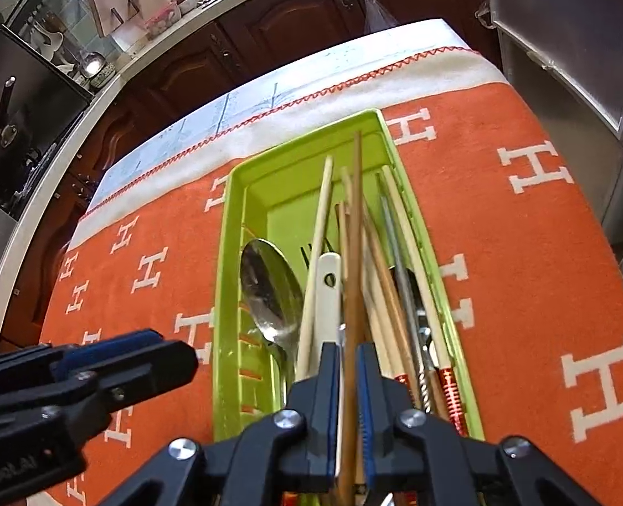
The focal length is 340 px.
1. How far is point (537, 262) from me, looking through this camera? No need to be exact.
0.16 metres
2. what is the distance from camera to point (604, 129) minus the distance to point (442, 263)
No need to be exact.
0.24 metres
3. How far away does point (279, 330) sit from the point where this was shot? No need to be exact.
0.18 metres
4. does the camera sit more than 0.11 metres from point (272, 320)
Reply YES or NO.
YES
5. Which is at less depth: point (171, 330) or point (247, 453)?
point (247, 453)
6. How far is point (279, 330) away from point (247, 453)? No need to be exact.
0.11 metres
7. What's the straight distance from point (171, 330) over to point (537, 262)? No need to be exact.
0.27 metres
